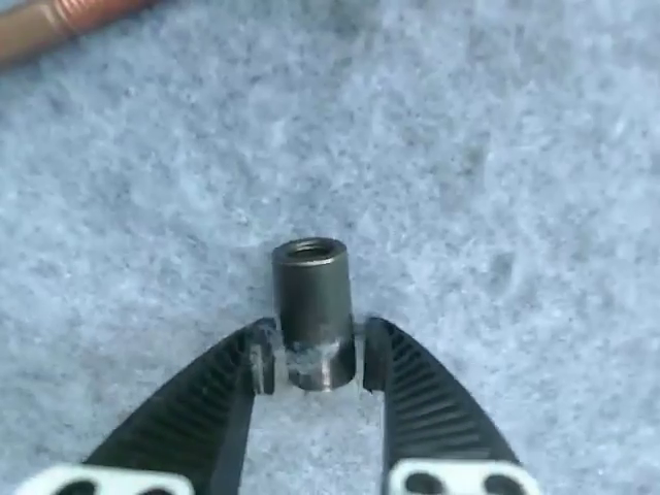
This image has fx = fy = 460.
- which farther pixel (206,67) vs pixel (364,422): pixel (364,422)
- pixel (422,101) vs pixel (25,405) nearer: pixel (422,101)
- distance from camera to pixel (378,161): 4.4 in
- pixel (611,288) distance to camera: 4.8 in
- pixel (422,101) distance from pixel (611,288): 2.7 in
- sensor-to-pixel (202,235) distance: 4.6 in
